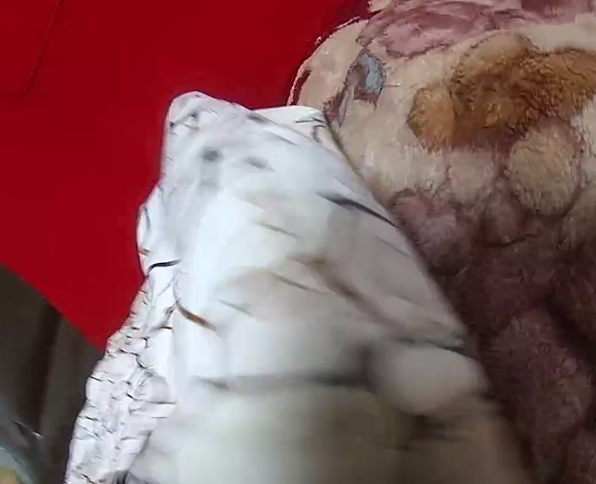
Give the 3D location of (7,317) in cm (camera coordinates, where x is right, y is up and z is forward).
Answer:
(-56.4, -12.0, 57.2)

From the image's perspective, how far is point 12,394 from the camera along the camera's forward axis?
0.64 metres

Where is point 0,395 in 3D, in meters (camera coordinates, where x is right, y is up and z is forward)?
(-0.711, -0.334, 0.644)

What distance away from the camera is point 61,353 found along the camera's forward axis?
573 millimetres

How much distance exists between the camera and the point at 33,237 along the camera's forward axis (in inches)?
15.40

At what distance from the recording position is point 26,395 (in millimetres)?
641

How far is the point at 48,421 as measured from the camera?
2.082 feet

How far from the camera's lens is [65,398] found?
0.59 metres

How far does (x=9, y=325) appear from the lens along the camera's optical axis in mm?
578

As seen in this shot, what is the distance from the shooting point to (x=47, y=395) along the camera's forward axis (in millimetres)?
618

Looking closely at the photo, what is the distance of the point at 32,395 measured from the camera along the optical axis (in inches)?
25.17
